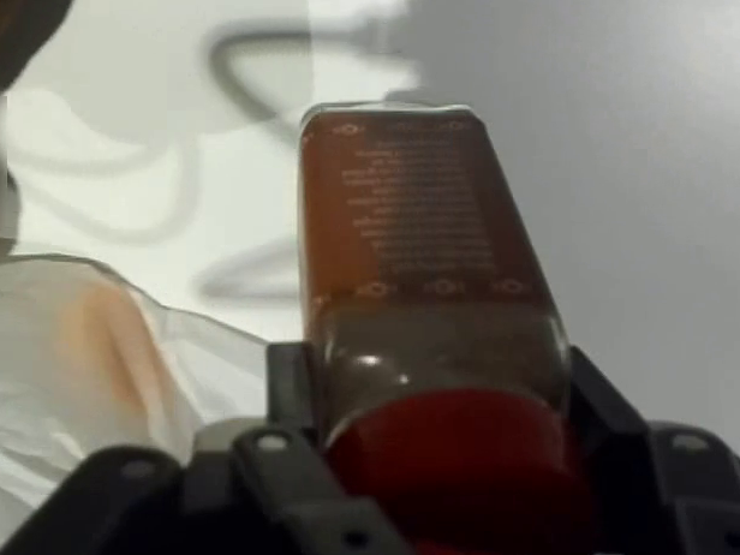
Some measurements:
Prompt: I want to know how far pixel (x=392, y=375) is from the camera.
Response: Roughly 13.6 centimeters.

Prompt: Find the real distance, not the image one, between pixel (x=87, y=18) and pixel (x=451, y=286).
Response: Roughly 20.5 centimeters.

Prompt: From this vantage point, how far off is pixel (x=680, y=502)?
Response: Roughly 10.9 centimeters.

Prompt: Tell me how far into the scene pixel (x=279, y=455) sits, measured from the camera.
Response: Roughly 12.1 centimeters.

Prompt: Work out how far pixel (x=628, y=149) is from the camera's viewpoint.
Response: Roughly 31.6 centimeters.

